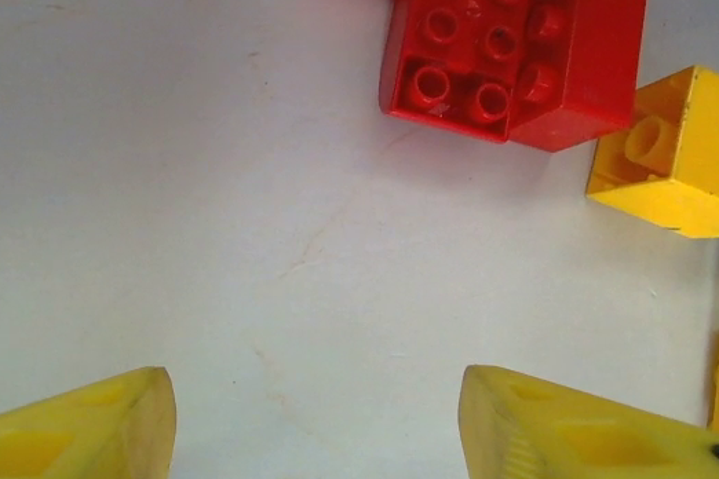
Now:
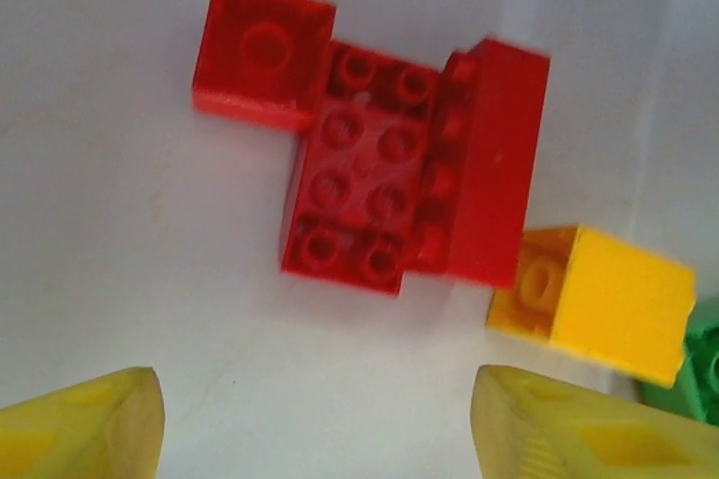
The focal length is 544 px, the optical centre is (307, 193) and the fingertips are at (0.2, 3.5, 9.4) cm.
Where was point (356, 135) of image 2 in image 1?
out of view
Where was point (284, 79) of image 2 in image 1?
out of view
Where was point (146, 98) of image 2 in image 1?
out of view
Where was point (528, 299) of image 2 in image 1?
[635, 156]
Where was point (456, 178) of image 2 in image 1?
[567, 16]
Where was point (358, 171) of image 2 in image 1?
[465, 14]
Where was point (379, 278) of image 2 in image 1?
[490, 117]
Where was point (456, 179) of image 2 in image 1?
[567, 17]
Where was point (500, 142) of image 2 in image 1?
out of view
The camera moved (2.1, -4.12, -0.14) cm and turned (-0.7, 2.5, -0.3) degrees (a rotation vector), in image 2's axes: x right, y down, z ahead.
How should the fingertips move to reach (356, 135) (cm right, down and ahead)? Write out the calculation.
Same point in image 1: out of view, so can't triangulate
Depth ~ 13.9 cm
Right of the camera = (x - centre x) * depth / focal length = (356 - 307) * 13.9 / 544 = 1.3 cm
Down from the camera = (y - centre y) * depth / focal length = (135 - 193) * 13.9 / 544 = -1.5 cm
Offset = (right, down, depth) - fingertips = (1.3, -1.5, 13.9) - (0.2, 3.5, 9.4) = (1.1, -5.0, 4.5) cm
Between the fingers? no
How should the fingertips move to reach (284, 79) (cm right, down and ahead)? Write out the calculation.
Same point in image 1: out of view, so can't triangulate
Depth ~ 13.7 cm
Right of the camera = (x - centre x) * depth / focal length = (284 - 307) * 13.7 / 544 = -0.6 cm
Down from the camera = (y - centre y) * depth / focal length = (79 - 193) * 13.7 / 544 = -2.9 cm
Offset = (right, down, depth) - fingertips = (-0.6, -2.9, 13.7) - (0.2, 3.5, 9.4) = (-0.8, -6.4, 4.3) cm
Between the fingers? no
